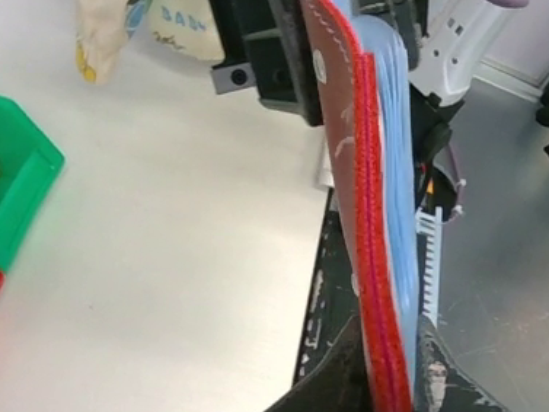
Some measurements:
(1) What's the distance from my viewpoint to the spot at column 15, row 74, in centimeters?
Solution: Close to 65.5 cm.
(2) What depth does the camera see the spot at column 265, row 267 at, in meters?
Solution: Around 0.597 m.
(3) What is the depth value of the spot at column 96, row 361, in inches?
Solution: I'd estimate 20.0 in.
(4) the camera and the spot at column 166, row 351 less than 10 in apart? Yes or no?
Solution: No
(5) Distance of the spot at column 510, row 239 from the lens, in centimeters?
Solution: 70.7 cm.
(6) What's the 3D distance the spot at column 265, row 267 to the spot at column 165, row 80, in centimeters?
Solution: Somewhere around 23.9 cm.
